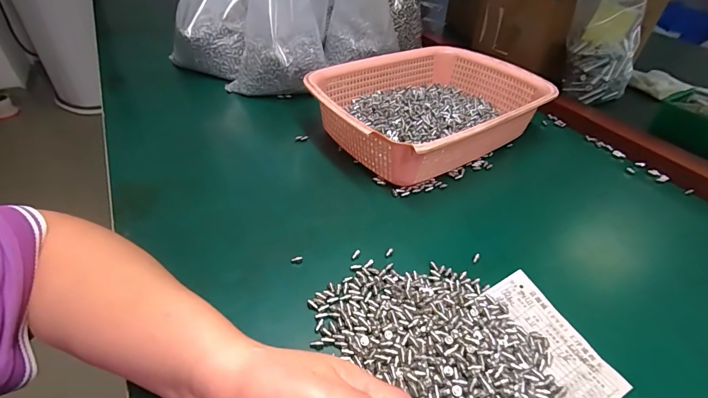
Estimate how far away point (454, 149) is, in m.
0.457
